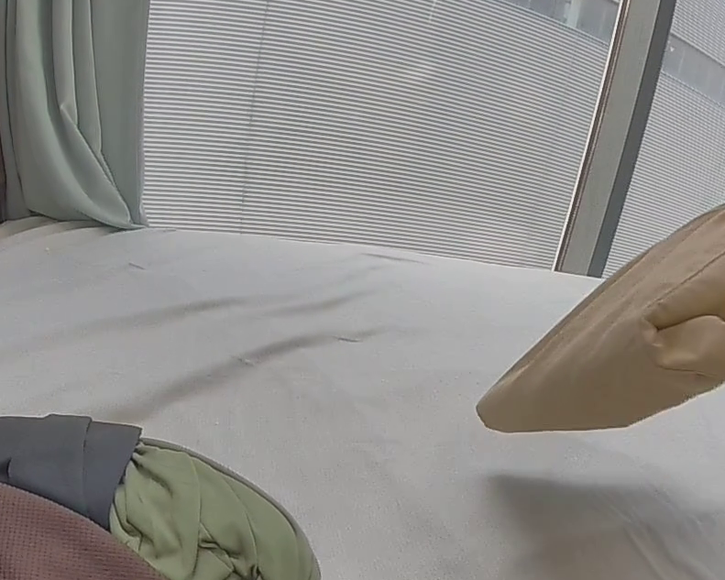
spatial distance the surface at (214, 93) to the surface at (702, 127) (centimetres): 151.9
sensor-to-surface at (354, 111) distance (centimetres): 123.5
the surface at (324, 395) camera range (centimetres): 46.2
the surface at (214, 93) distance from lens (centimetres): 114.4
